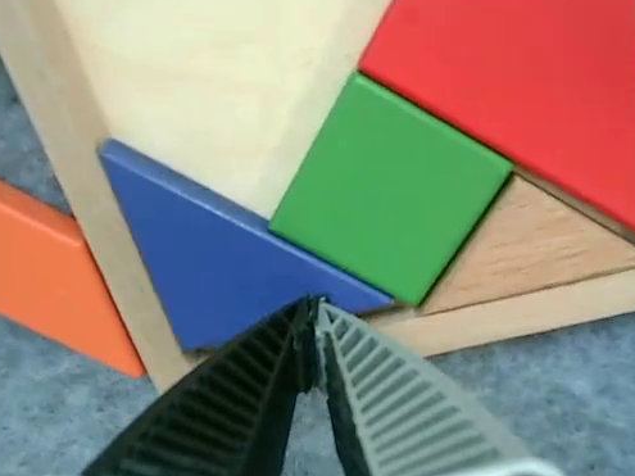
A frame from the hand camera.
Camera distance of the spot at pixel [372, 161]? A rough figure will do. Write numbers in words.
eleven centimetres

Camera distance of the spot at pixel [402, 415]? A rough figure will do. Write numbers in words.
nine centimetres

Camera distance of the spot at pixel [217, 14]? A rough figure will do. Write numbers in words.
eleven centimetres

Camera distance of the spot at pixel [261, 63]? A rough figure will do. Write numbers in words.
eleven centimetres

